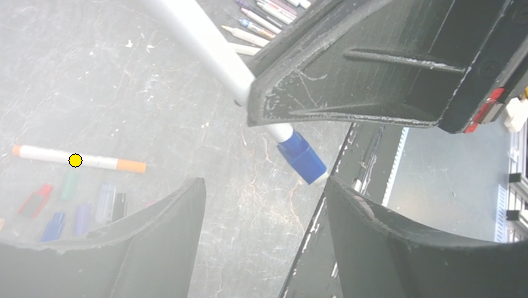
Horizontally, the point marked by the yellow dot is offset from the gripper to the left.
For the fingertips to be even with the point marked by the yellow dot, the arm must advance 4 in.
